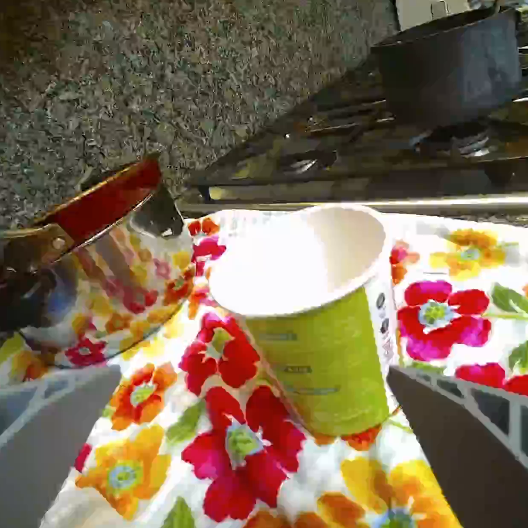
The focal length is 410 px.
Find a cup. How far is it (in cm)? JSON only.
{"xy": [307, 280], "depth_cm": 22.5}
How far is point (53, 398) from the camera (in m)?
0.087
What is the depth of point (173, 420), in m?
0.258
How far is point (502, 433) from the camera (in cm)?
6.9
